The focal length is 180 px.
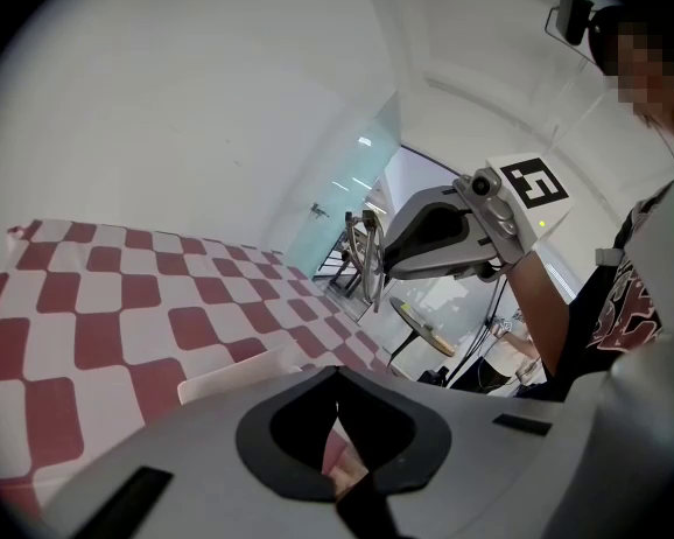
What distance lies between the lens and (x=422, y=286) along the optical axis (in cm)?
206.6

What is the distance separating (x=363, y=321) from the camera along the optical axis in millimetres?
2341

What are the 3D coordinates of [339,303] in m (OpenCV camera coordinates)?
(0.048, 0.565, 2.839)

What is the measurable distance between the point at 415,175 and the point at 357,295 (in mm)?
2304

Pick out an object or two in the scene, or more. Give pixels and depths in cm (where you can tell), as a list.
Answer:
- glasses [364,250]
- case [237,372]: 16.3 cm

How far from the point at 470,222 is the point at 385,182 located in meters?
2.952

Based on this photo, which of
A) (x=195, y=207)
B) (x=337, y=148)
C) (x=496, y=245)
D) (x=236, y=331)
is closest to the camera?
(x=496, y=245)

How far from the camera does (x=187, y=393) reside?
12.0 centimetres

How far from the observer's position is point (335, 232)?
2168 mm

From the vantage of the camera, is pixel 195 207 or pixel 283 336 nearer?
pixel 283 336

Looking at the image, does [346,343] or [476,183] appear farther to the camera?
[346,343]

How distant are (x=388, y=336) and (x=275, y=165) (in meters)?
2.268

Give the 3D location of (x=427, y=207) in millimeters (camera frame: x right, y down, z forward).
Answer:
(88, -62, 158)

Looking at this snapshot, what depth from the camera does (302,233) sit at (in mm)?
1670

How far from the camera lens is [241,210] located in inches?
42.89

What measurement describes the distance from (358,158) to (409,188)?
1.230 metres

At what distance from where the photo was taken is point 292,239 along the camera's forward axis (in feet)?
5.318

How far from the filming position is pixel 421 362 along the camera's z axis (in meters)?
2.105
